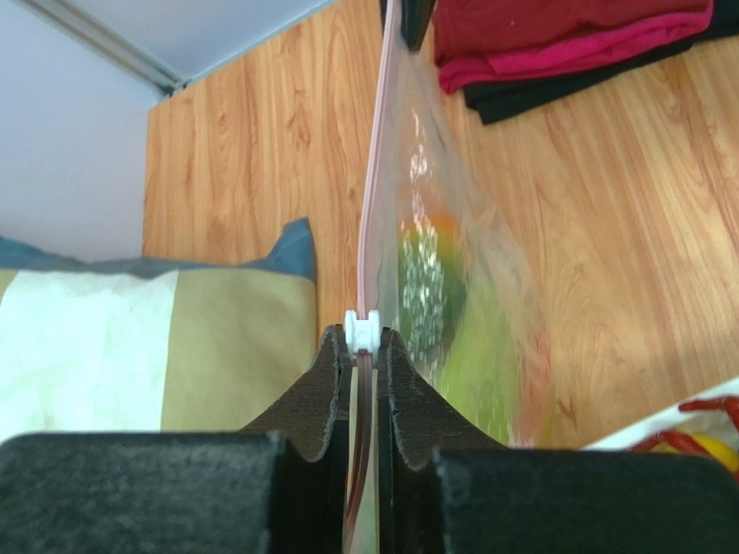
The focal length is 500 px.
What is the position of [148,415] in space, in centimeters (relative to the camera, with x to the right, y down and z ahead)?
(-17.1, 10.8, 38.4)

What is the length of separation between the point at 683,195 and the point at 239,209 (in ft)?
1.499

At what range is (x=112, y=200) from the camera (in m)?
0.661

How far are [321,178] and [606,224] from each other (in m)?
0.295

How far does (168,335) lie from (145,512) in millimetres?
411

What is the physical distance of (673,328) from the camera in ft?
1.161

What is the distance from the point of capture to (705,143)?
1.221 ft

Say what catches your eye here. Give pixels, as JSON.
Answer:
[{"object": "zipper", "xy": [375, 172]}]

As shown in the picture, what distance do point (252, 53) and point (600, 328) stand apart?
21.69 inches

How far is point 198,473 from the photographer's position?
0.104 feet

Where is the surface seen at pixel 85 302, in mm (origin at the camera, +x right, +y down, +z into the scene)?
(-237, 22, 413)

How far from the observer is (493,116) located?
0.458m

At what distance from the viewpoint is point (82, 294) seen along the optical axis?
1.370ft

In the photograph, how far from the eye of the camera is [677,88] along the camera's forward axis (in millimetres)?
390

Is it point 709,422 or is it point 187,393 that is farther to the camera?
point 187,393

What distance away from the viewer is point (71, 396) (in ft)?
1.239

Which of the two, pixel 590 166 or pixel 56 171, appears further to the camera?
pixel 56 171

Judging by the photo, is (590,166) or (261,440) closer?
(261,440)
